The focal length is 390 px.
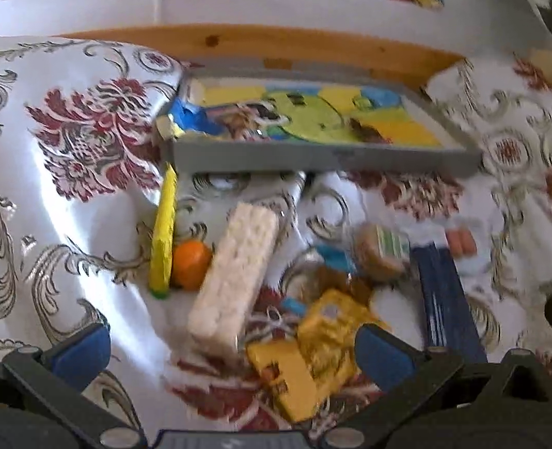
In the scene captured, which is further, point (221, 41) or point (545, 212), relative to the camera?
point (221, 41)

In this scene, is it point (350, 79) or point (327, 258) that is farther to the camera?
point (350, 79)

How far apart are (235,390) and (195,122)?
13.22 inches

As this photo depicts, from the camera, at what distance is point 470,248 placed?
34.2 cm

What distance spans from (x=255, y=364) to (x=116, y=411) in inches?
3.62

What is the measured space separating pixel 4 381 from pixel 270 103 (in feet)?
1.67

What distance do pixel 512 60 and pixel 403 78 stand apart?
0.670 feet

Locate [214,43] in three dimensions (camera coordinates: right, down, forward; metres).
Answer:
(-0.091, -0.285, 0.550)

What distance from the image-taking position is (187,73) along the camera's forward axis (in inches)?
20.88

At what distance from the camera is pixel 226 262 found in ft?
0.88

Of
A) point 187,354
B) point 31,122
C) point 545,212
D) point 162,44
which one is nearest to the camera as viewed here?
point 187,354

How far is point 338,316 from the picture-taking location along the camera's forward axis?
0.876 feet

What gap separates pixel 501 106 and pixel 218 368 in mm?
506

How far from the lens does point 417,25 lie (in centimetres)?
64.1

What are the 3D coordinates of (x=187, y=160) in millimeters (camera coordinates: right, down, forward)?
(-86, -62, 363)

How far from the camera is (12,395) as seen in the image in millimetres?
70

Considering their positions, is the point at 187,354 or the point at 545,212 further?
the point at 545,212

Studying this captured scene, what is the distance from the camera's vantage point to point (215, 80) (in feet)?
1.81

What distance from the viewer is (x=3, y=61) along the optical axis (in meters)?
0.34

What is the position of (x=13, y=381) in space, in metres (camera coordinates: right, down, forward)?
(-0.061, 0.037, 0.069)

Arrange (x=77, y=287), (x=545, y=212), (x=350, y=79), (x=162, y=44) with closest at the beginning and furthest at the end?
(x=77, y=287), (x=545, y=212), (x=162, y=44), (x=350, y=79)

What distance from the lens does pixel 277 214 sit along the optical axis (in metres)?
0.33

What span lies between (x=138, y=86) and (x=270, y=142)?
7.36 inches
